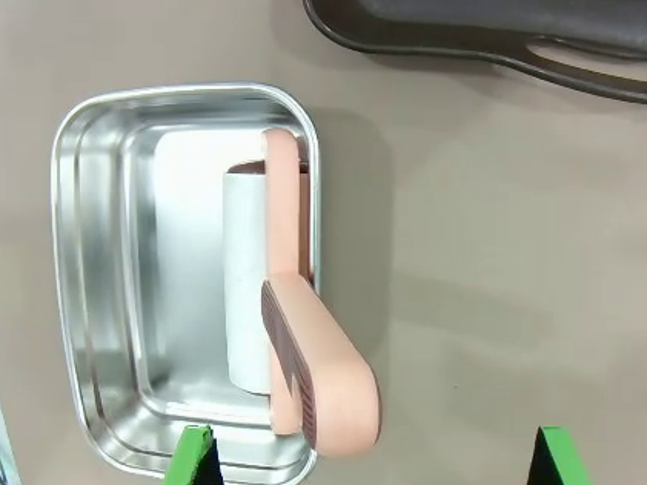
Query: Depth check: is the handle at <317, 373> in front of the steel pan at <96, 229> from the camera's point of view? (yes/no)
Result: Yes.
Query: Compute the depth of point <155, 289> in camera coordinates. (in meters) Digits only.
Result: 0.300
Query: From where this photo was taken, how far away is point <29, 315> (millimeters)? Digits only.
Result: 323
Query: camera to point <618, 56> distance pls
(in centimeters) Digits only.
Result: 23.4
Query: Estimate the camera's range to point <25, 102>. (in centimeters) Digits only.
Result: 30.0
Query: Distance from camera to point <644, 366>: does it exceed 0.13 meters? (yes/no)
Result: Yes.
